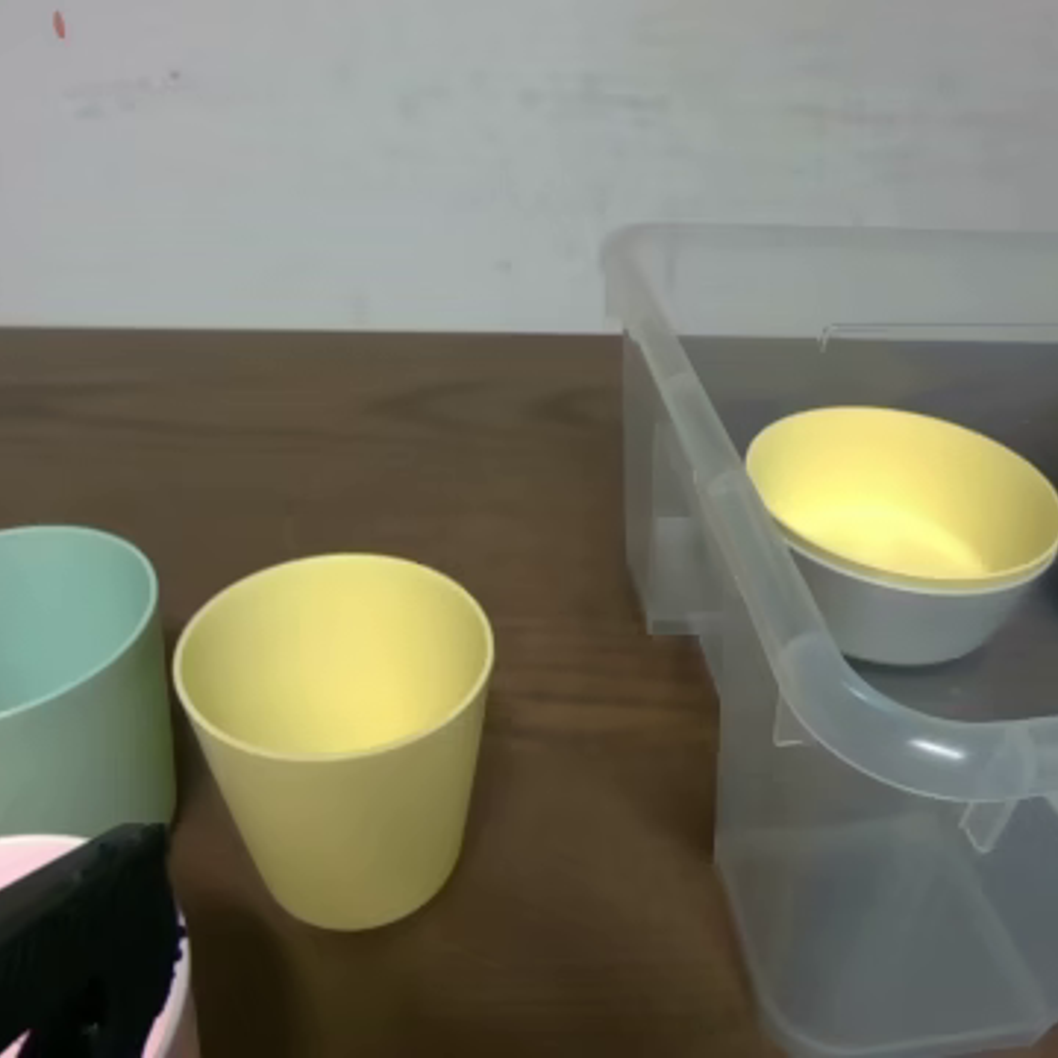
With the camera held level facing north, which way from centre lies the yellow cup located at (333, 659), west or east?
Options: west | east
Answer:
west
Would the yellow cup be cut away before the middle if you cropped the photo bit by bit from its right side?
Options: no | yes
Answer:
no
